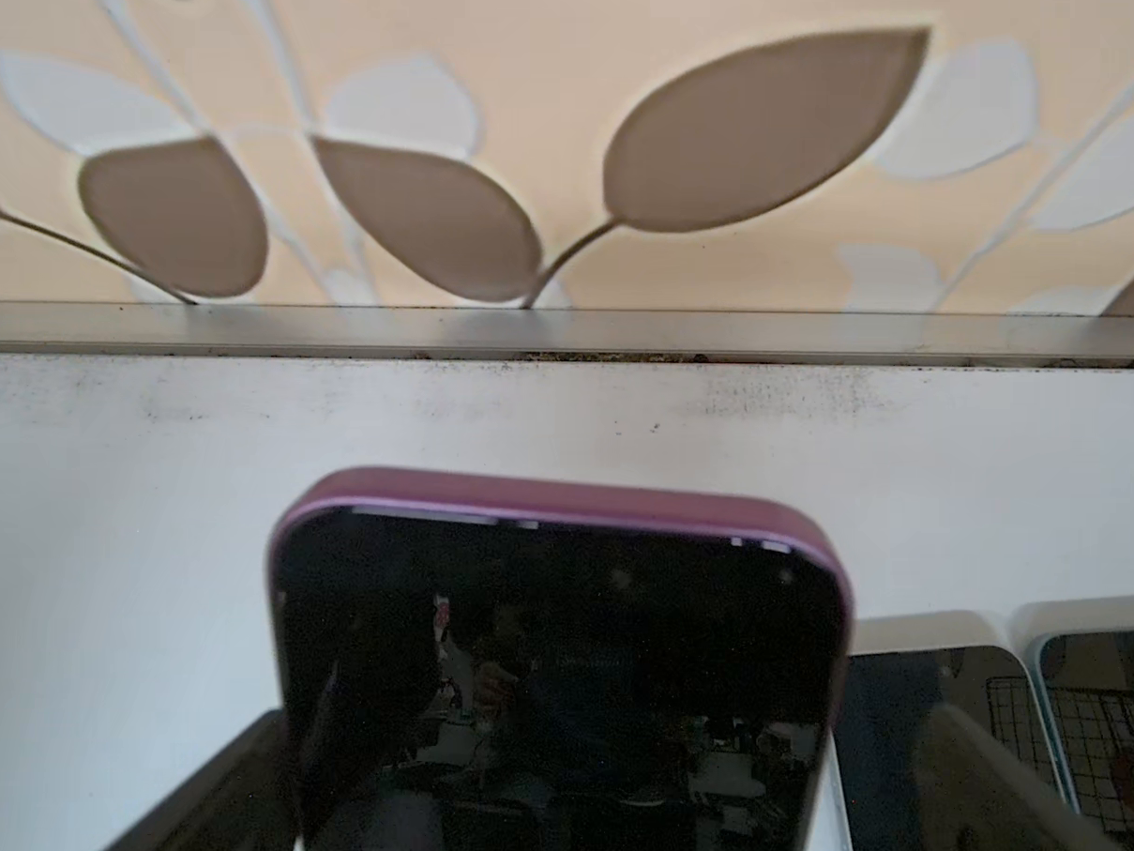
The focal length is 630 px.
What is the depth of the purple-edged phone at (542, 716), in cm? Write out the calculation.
Real size ≈ 6.9 cm
Opposite edges: (286, 716), (831, 716)
Size in pixels = 831 − 286 = 545 px
Depth = focal length × real size / size in pixels = 630 × 6.9 / 545 = 8.0 cm
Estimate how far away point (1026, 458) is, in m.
0.258
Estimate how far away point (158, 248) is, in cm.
26.9
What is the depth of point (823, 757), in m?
0.080
